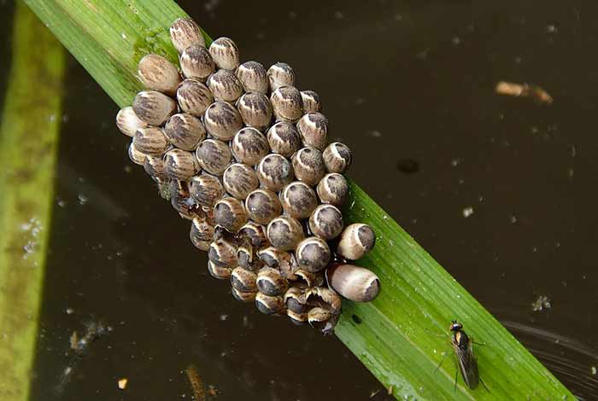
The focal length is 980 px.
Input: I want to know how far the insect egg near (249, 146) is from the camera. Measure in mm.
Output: 63 mm
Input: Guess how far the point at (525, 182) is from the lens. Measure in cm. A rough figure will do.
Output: 9 cm
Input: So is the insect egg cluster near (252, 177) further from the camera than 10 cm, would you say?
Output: no
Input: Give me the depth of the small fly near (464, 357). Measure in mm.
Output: 64 mm
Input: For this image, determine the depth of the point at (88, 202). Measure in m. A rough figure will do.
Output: 0.09 m
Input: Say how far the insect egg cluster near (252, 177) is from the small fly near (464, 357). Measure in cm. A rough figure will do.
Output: 2 cm
